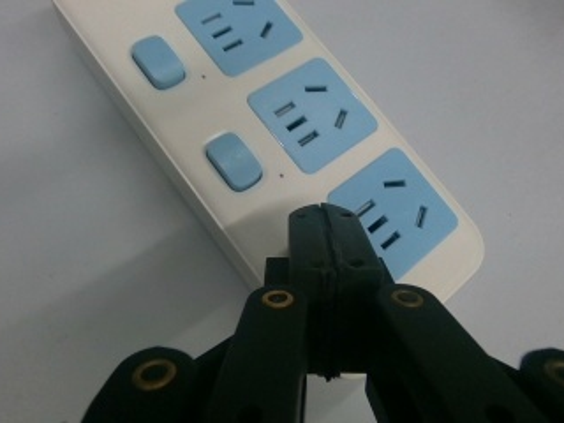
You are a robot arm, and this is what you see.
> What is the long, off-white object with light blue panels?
A power strip
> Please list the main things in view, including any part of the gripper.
A power strip, a black gripper and a pale grey surface
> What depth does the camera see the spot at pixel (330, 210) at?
approx. 9.4 cm
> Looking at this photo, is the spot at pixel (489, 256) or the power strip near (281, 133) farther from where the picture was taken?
the spot at pixel (489, 256)
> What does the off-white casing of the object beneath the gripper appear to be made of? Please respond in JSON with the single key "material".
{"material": "plastic"}
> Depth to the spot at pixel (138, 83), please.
approx. 12.1 cm
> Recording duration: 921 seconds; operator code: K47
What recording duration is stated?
921 seconds
